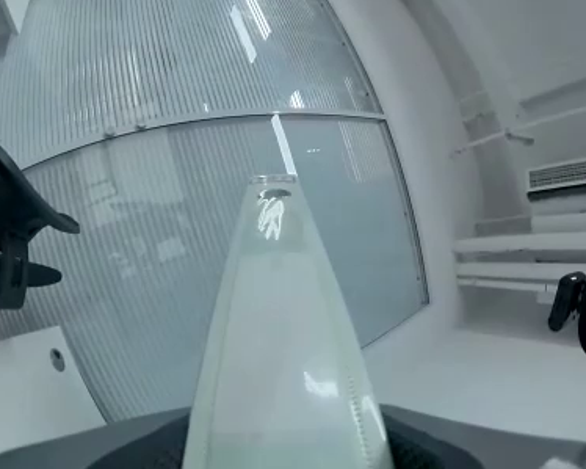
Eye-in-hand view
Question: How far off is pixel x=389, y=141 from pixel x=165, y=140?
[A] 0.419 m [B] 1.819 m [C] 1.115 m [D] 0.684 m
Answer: [C]

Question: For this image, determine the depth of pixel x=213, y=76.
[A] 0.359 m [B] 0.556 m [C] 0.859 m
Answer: [C]

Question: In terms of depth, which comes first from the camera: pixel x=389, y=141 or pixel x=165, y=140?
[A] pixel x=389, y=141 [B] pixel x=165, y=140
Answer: [B]

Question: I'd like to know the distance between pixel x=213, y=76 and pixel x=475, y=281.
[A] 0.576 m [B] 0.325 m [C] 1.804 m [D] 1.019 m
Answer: [C]

